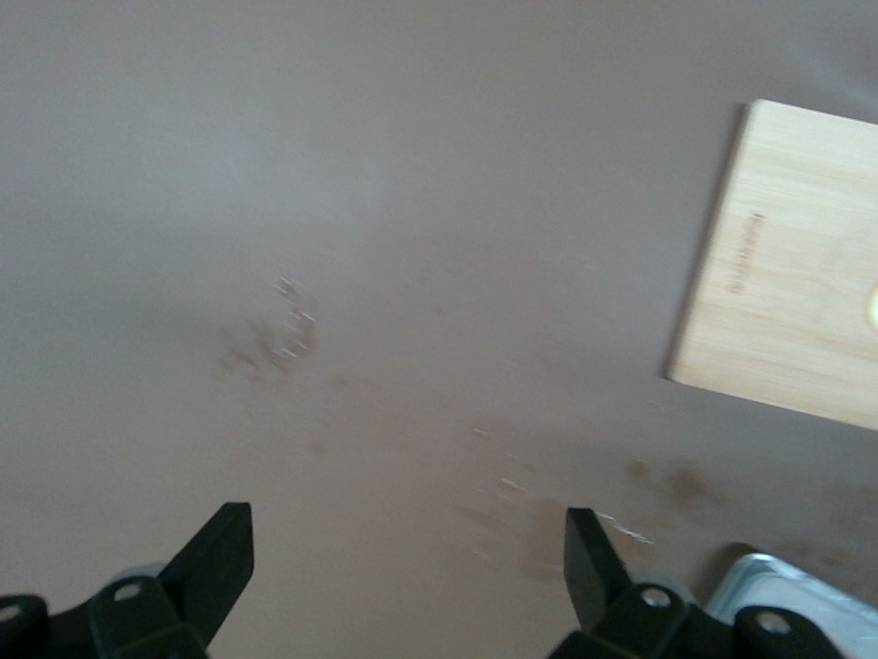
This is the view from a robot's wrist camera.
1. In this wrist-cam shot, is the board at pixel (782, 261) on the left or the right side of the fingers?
Easy: right.
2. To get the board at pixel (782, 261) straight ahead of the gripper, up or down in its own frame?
You'd move up.
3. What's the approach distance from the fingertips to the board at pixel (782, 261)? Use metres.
Close to 0.289 metres.
